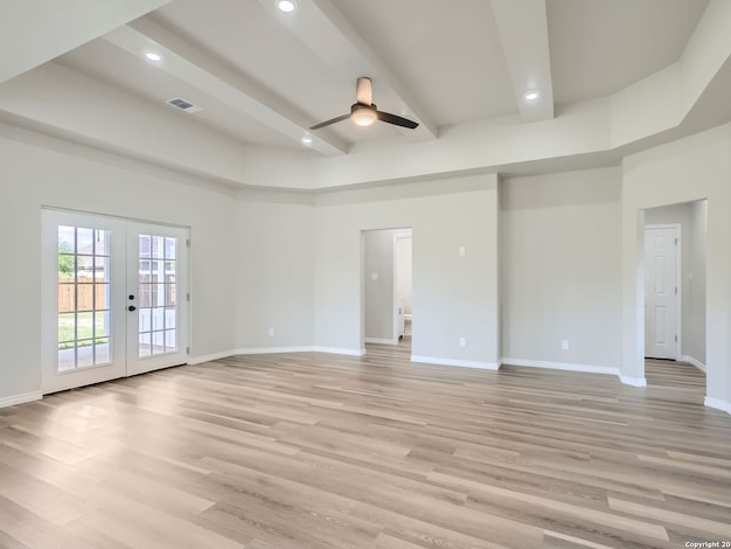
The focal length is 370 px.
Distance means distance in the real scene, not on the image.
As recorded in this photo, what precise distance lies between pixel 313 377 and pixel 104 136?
12.5 ft

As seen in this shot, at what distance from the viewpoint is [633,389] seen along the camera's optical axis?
173 inches

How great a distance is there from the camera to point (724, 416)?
352 cm

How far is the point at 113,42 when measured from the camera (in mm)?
3135

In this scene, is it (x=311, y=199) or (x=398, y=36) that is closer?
(x=398, y=36)

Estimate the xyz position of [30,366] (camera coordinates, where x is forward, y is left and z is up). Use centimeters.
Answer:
(398, 358, -98)

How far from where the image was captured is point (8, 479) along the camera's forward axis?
2.39 m

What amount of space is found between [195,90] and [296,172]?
86.0 inches

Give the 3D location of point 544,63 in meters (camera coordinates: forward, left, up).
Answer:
(3.42, -1.65, 1.94)

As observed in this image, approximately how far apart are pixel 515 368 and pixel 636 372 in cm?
146

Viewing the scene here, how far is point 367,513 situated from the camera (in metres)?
2.08

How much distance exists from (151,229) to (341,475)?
439 cm

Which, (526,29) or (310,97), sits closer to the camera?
(526,29)

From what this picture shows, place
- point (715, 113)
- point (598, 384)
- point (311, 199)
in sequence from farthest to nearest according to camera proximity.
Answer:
point (311, 199)
point (598, 384)
point (715, 113)

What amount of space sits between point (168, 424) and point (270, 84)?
3646 millimetres

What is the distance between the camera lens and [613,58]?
3.71 metres

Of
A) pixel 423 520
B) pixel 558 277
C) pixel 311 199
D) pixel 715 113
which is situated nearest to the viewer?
pixel 423 520

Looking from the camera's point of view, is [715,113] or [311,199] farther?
[311,199]

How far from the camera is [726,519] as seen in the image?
2.00m

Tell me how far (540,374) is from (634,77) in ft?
12.2

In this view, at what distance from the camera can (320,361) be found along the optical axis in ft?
19.4

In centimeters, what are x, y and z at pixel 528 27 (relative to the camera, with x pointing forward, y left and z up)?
(290, -127, 193)

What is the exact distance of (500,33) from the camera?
9.82ft
